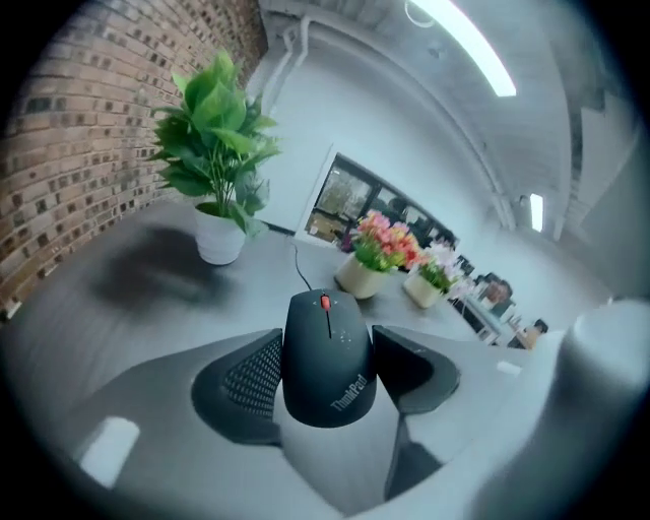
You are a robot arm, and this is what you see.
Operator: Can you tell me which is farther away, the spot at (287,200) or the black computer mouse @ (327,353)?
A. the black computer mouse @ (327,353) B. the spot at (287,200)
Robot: B. the spot at (287,200)
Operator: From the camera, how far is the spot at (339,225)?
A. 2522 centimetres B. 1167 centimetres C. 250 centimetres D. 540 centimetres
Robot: C. 250 centimetres
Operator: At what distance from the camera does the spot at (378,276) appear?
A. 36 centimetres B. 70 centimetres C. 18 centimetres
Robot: A. 36 centimetres
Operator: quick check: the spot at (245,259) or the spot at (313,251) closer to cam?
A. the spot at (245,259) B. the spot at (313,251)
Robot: A. the spot at (245,259)
